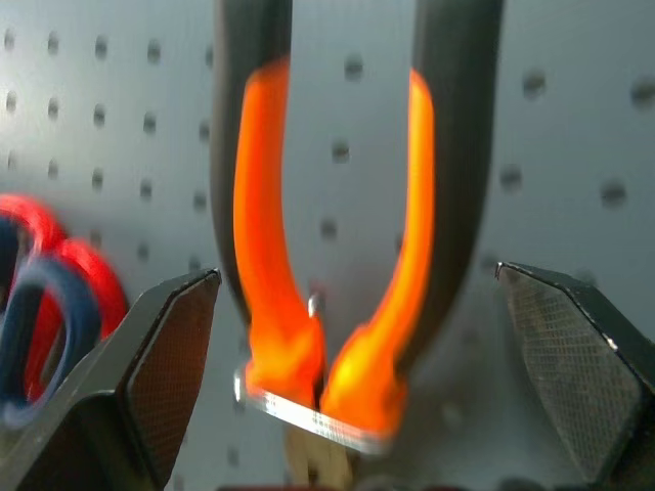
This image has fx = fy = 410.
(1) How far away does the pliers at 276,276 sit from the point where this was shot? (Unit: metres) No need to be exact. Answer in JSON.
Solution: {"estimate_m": 0.09}
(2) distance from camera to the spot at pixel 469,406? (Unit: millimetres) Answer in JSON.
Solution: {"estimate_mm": 112}
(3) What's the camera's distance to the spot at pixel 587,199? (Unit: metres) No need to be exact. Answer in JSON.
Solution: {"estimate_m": 0.10}
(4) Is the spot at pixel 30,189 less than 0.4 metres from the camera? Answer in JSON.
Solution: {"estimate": true}
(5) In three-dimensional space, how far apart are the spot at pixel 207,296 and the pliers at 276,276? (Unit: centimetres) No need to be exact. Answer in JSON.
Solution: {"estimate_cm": 2}
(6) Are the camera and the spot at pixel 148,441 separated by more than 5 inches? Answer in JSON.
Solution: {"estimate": false}
